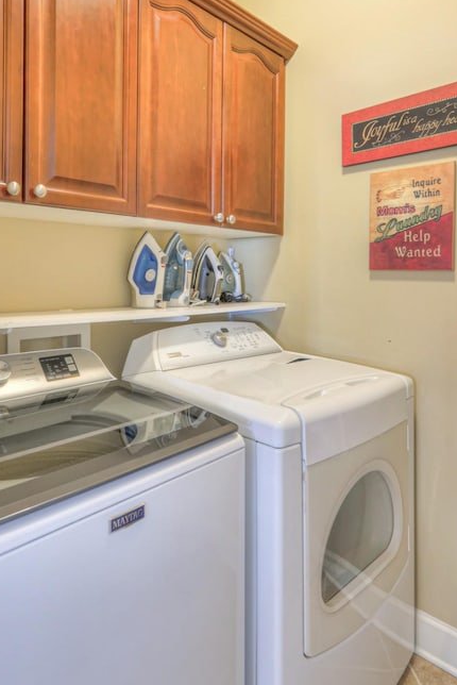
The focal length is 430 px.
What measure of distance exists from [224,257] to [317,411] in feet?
3.60

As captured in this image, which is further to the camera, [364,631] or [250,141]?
[250,141]

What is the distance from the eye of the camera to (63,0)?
3.49 feet

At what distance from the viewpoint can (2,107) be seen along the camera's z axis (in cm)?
101

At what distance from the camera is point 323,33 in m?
1.72

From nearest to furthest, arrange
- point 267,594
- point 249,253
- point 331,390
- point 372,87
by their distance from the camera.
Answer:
point 267,594 < point 331,390 < point 372,87 < point 249,253

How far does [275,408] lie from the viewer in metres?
1.17

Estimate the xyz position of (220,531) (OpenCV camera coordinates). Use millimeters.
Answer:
(-24, 419, 1057)

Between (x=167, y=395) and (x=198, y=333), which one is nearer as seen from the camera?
(x=167, y=395)

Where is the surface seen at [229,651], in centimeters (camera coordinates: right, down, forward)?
(-1, 71, 113)

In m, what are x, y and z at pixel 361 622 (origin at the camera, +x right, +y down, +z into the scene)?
(0.38, 0.79, 1.41)

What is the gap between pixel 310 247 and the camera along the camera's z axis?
6.28 feet

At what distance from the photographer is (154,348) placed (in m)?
1.60

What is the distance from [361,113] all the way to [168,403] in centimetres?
136

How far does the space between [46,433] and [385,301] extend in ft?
4.30

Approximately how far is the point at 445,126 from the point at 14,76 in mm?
1417

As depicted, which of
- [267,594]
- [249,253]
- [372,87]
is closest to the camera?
[267,594]

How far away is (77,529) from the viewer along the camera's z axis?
0.79 meters

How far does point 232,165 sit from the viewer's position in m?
1.68

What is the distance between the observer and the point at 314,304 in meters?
1.94

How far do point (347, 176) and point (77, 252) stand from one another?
1.16 metres

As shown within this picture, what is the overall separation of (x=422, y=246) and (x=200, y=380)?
0.95m
